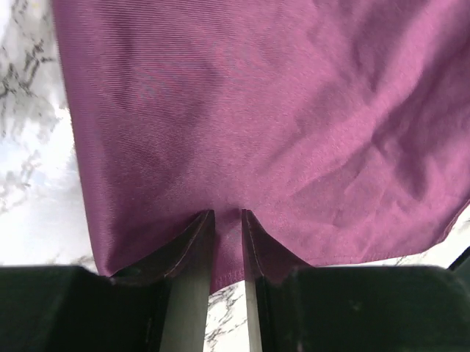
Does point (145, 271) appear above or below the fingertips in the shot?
Below.
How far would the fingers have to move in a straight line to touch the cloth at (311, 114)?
Roughly 6.8 centimetres.
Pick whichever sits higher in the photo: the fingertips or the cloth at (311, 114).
The cloth at (311, 114).
